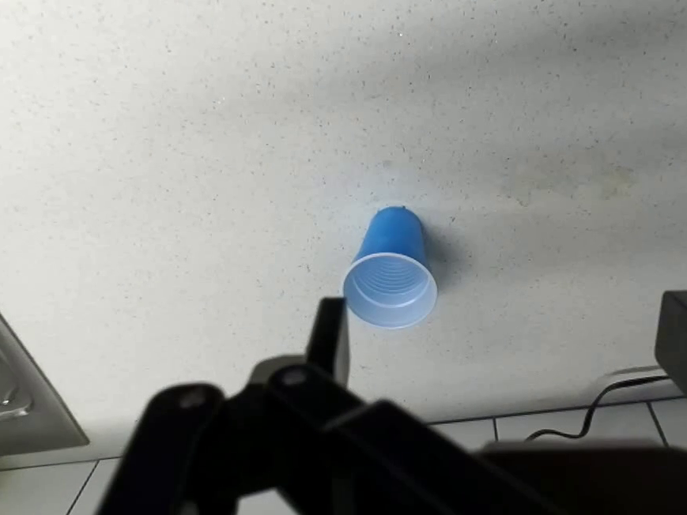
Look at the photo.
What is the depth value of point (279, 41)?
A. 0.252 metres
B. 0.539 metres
B

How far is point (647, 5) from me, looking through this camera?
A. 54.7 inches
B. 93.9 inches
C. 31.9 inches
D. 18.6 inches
D

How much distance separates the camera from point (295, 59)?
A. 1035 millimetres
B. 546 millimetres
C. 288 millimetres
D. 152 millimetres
B

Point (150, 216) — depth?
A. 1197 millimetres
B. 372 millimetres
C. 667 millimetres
C

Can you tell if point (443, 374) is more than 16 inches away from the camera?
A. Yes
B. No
A

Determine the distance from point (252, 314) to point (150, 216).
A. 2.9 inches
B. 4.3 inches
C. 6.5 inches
C

